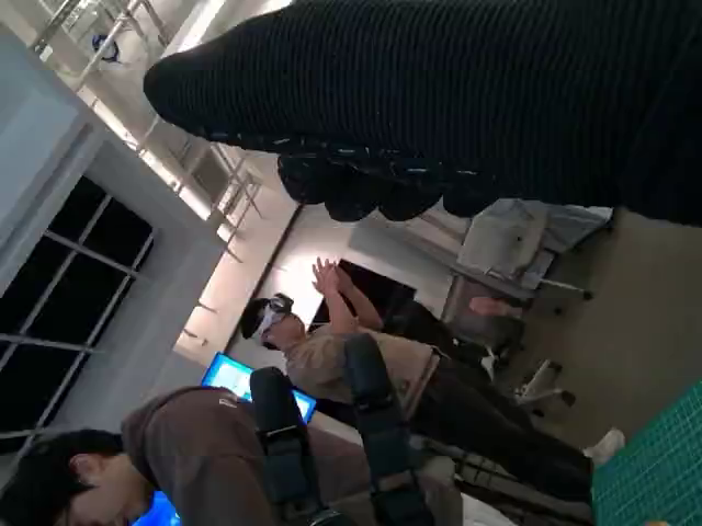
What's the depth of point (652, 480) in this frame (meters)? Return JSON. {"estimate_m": 0.41}
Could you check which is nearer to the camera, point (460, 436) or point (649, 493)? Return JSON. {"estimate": "point (649, 493)"}
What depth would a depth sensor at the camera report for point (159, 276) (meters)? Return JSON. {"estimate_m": 3.42}
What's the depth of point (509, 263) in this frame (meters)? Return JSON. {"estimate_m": 3.20}
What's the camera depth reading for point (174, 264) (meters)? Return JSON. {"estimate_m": 3.46}
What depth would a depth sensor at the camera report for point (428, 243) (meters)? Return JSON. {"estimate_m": 4.35}
